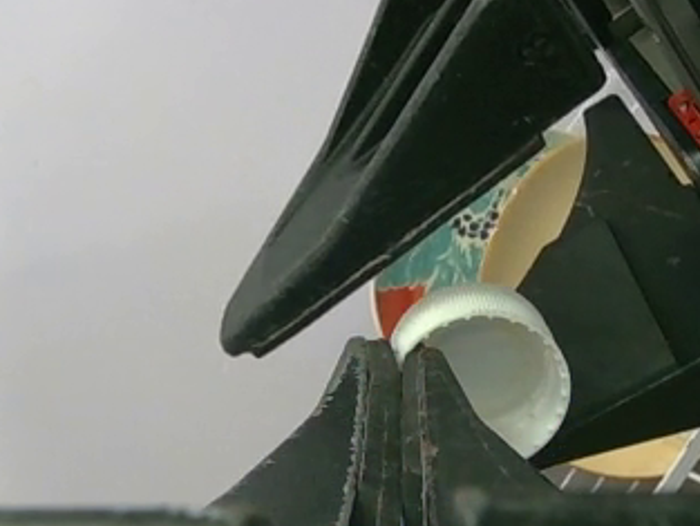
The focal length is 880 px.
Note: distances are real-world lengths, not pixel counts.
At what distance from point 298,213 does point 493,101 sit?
0.150 ft

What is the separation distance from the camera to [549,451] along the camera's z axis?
0.165 meters

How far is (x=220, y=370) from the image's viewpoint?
66.9cm

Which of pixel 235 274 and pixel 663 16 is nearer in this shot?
pixel 663 16

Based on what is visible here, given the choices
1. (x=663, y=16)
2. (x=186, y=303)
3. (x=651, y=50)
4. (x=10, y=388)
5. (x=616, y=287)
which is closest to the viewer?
(x=663, y=16)

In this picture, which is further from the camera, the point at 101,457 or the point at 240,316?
the point at 101,457

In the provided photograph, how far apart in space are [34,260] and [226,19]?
22.7 centimetres

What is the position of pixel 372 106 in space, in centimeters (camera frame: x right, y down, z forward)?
(0.4, -3.0, 16.6)

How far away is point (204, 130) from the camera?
0.665 m

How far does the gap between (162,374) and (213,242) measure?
10.4 centimetres

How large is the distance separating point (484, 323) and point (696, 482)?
422mm

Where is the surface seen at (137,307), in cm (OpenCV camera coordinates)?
(-15.1, 3.2, 64.5)

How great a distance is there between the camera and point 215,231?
2.193 feet

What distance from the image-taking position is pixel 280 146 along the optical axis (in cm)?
68.8

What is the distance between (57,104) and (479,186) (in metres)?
0.547

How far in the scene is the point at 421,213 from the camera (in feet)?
0.455

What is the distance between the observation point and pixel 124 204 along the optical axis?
2.109 feet

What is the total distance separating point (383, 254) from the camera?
0.469 ft

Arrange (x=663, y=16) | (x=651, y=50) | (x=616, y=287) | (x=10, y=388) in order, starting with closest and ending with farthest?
1. (x=663, y=16)
2. (x=651, y=50)
3. (x=616, y=287)
4. (x=10, y=388)

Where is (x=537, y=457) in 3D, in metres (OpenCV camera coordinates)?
(0.036, 0.037, 0.165)

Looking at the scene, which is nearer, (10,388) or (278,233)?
(278,233)

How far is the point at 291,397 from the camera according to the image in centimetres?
68.9

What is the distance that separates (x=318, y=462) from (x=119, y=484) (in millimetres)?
584
